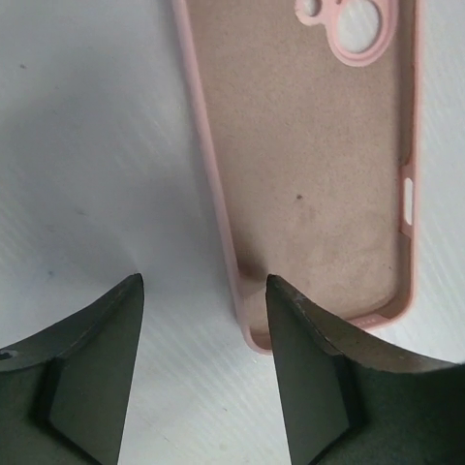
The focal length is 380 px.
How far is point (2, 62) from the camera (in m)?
0.115
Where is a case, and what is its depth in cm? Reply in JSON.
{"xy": [312, 166], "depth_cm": 14.1}
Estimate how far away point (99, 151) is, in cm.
12.9
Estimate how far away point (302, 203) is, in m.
0.147
